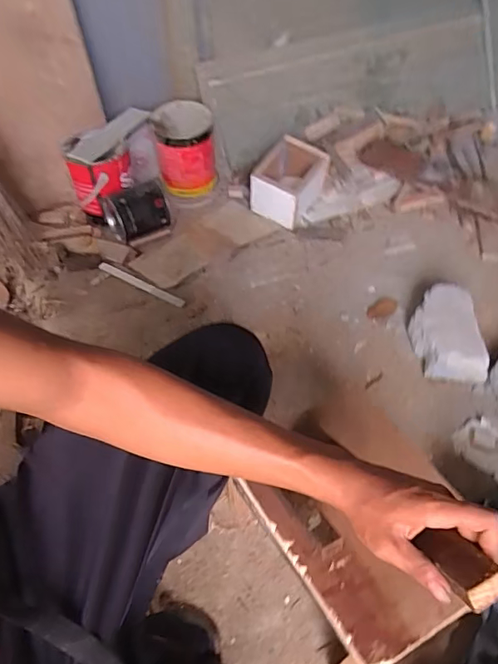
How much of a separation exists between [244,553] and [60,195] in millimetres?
1066

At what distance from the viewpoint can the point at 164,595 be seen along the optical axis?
690mm

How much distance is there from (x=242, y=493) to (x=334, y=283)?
67.2cm

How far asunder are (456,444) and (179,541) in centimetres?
57.6

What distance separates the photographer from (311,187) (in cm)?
136.0

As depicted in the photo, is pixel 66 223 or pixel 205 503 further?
pixel 66 223

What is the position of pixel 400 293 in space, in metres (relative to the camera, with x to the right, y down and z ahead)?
(0.338, -0.071, 1.147)

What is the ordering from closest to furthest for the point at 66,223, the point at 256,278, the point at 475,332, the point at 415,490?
the point at 415,490 → the point at 475,332 → the point at 256,278 → the point at 66,223

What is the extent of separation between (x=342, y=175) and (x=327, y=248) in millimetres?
307

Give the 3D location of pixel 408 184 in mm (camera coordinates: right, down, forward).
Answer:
(407, -351, 1376)

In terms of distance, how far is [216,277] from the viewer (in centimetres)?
120.0

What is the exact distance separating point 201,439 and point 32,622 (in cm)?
21.6

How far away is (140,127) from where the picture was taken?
1.414m

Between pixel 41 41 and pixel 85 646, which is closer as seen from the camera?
pixel 85 646

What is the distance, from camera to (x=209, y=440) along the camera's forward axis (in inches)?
15.55

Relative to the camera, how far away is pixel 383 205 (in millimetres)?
1367

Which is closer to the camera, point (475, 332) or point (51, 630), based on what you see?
point (51, 630)

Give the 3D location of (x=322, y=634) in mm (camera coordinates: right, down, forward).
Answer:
(110, 447, 645)

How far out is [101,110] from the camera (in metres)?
1.295

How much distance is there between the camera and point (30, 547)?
0.442m

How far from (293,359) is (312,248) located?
0.333m

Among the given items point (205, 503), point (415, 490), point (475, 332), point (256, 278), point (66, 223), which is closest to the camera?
point (415, 490)

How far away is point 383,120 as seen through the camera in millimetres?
1552
